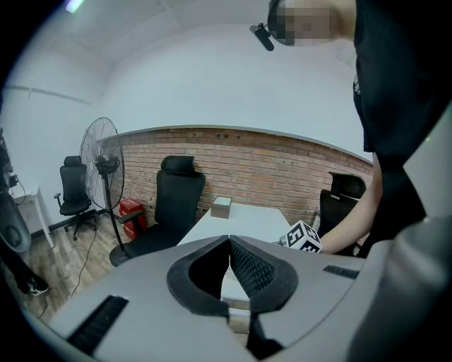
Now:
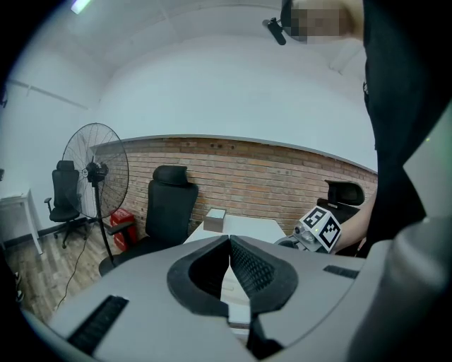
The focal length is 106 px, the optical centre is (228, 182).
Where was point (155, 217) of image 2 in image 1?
[163, 206]
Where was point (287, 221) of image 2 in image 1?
[290, 211]
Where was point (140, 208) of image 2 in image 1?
[148, 198]
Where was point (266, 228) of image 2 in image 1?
[271, 216]
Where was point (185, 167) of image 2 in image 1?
[192, 157]
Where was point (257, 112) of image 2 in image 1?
[263, 102]
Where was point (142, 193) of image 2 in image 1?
[150, 183]
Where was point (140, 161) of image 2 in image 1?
[147, 152]
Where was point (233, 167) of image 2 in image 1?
[239, 157]
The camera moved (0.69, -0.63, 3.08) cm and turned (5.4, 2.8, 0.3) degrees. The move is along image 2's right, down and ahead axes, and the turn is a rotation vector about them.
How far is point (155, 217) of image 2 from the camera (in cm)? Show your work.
Match in image 1: (163, 206)
Lens distortion: too large to triangulate
Estimated depth ≈ 85.0 cm
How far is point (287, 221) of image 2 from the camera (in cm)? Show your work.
Match in image 1: (290, 211)
Lens distortion: too large to triangulate
Estimated depth ≈ 95.5 cm
